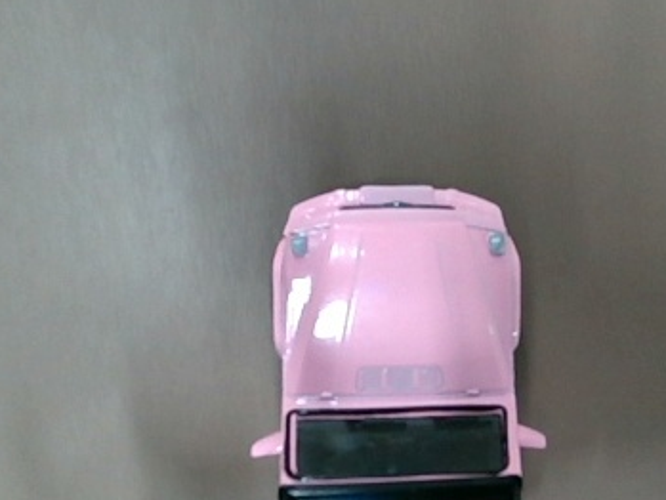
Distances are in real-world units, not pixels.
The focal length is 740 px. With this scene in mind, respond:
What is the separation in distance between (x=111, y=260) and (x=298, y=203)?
4.3 cm

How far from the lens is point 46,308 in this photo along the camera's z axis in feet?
0.570

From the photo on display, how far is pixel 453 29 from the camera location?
166 millimetres

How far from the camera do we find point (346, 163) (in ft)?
0.554

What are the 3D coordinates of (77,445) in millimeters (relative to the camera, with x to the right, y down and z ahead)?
(-57, 44, 176)

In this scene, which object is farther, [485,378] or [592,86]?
[592,86]

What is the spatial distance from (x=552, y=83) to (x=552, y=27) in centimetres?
1.3

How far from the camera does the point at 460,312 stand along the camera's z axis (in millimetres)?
142

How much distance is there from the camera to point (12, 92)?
170 millimetres

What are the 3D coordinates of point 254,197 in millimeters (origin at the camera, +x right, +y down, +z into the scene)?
(-17, -12, 170)

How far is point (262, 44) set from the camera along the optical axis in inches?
6.59

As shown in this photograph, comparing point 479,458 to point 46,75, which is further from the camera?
point 46,75

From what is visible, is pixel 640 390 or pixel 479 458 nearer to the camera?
pixel 479 458

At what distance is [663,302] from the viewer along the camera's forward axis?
0.558ft

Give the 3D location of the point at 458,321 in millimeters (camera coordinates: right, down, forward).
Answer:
(25, 14, 142)

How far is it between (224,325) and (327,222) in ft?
0.140

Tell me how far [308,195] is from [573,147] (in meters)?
0.062

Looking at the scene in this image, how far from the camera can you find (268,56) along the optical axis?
16.8cm

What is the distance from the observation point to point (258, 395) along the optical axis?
17.4cm

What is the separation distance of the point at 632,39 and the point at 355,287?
0.089 m

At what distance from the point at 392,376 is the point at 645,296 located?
0.071m
